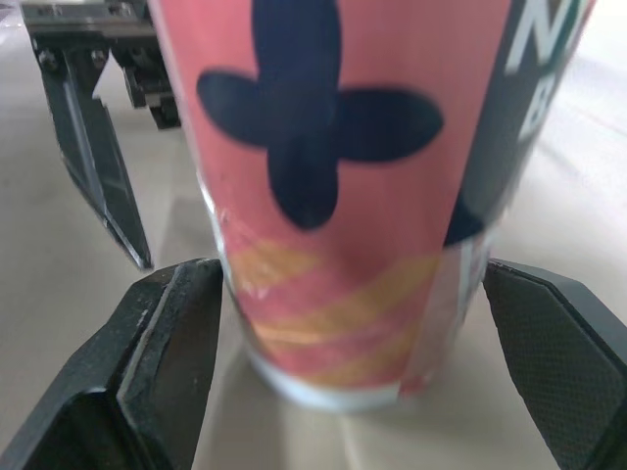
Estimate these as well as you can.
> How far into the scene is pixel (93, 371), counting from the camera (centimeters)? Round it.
6
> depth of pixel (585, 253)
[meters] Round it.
0.12
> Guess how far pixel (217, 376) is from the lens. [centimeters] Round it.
10
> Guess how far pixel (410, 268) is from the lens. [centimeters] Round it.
7
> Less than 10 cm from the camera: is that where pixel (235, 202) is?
yes
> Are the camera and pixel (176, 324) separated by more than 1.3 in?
yes
